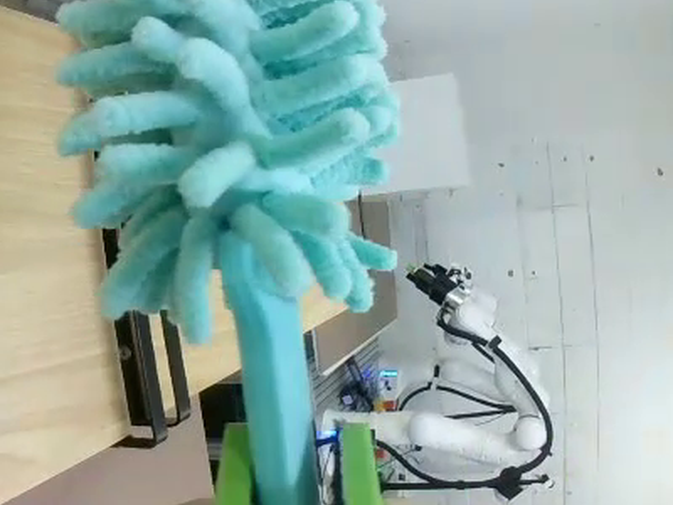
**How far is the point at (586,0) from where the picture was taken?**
about 2.6 meters

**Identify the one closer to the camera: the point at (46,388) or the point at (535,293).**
the point at (46,388)

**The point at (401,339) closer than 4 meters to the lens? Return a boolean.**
true

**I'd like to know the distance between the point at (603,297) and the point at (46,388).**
about 3.2 meters

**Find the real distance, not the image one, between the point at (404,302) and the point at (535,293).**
about 0.7 meters

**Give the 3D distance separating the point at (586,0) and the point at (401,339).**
about 1.9 meters

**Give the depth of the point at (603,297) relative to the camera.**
about 3.1 meters

